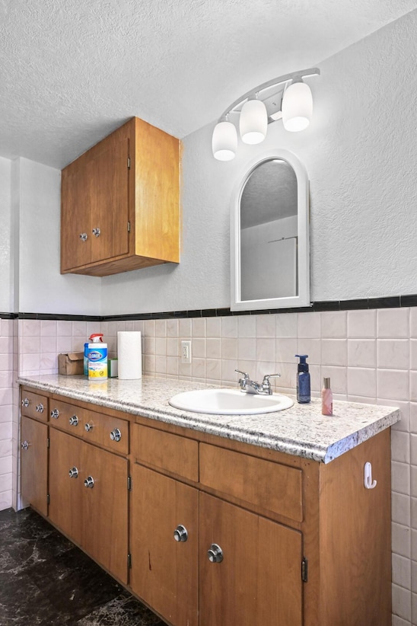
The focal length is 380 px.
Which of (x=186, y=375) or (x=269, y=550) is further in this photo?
(x=186, y=375)

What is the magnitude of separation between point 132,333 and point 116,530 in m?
1.01

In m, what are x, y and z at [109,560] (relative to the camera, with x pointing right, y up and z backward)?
(-0.42, -1.05, -1.62)

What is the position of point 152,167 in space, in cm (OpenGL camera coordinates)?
(-30, 79, -207)

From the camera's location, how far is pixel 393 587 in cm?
135

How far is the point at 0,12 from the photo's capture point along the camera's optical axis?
1.34 meters

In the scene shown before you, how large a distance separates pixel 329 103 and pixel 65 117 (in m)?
1.34

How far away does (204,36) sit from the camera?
1453 mm

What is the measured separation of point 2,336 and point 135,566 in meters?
1.63

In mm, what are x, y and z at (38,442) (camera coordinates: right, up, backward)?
(-972, -737, -2183)

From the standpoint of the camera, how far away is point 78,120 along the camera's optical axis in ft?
6.66

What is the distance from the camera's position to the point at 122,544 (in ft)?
5.08

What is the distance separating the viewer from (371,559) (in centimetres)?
121

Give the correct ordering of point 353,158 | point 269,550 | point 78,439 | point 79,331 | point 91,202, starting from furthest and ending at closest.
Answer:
point 79,331 → point 91,202 → point 78,439 → point 353,158 → point 269,550

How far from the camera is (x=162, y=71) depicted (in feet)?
5.42

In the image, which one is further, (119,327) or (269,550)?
(119,327)

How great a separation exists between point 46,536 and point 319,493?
71.5 inches

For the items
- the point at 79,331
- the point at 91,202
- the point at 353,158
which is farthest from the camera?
the point at 79,331

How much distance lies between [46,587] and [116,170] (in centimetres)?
205

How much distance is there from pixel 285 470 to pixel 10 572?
158 cm

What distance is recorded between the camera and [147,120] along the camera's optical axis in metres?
2.03

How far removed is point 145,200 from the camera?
204 cm

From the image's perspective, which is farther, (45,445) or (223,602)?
(45,445)
